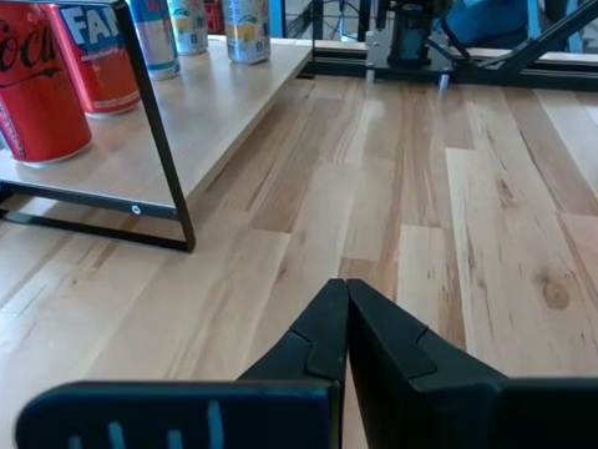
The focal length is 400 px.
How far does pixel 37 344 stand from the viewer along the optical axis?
259 millimetres

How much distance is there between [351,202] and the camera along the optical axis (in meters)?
0.370

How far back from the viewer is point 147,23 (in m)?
0.453

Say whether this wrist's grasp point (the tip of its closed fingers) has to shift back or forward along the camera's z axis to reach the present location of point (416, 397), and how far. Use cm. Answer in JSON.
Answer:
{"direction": "back", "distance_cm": 5.4}

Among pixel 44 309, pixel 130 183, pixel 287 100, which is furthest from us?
pixel 287 100

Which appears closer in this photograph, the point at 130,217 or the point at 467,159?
the point at 130,217

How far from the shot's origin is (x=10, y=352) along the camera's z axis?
256 millimetres

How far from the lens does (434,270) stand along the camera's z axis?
0.301 metres

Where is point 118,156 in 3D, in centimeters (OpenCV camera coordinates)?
(-15.4, -5.8, 35.1)

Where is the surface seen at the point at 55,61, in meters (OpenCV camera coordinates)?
(-0.186, -0.124, 0.312)

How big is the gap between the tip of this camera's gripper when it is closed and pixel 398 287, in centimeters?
19.1

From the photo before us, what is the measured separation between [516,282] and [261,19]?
1.397 feet

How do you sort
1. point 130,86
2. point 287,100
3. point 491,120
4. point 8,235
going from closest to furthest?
point 8,235, point 130,86, point 491,120, point 287,100

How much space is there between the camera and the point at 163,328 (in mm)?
266

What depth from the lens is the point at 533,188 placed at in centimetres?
38.0

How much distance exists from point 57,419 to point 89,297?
28.5 centimetres

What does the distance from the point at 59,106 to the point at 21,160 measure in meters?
0.057

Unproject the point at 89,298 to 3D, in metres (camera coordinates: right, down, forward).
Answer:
(-0.149, 0.053, 0.289)

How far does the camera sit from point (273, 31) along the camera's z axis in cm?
159.2

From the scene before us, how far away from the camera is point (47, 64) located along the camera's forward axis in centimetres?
30.7

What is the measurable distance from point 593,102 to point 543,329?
1.418 feet

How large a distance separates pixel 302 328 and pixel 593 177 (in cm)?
43.8

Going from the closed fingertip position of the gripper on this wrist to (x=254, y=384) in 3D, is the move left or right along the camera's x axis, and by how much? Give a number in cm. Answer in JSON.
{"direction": "left", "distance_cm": 1.7}

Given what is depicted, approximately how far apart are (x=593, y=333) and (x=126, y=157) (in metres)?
0.374

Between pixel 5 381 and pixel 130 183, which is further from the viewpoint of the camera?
pixel 130 183

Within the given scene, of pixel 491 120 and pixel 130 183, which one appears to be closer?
pixel 130 183

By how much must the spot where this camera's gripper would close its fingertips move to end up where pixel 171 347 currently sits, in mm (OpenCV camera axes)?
(-93, 57, 146)
